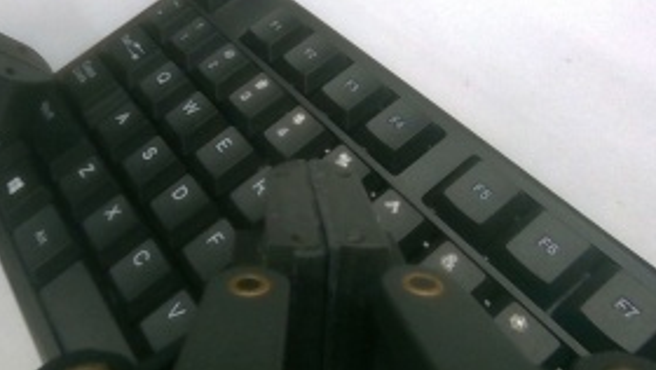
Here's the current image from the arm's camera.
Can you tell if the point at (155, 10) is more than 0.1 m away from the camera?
yes
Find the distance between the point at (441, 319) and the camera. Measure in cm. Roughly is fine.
about 6 cm
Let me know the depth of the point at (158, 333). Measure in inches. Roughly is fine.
about 5 in
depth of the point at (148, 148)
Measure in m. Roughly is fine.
about 0.15 m
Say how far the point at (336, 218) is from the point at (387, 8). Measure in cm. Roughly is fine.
about 14 cm
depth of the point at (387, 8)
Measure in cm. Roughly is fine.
about 20 cm
